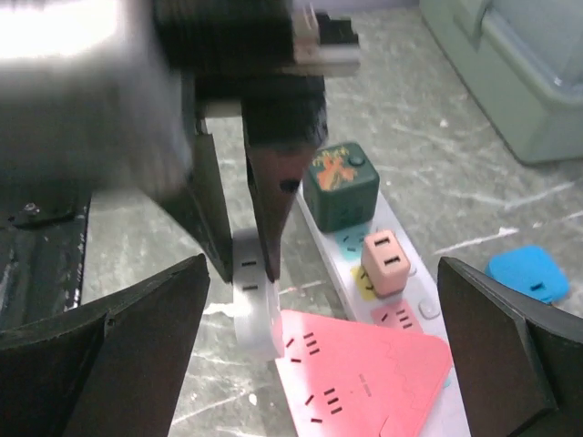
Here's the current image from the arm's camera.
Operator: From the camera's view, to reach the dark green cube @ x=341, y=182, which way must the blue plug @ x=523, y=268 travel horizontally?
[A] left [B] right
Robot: [A] left
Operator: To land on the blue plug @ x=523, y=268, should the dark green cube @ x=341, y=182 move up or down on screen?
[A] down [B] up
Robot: [A] down
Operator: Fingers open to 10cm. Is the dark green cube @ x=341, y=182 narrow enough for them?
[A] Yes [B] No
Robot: [A] Yes
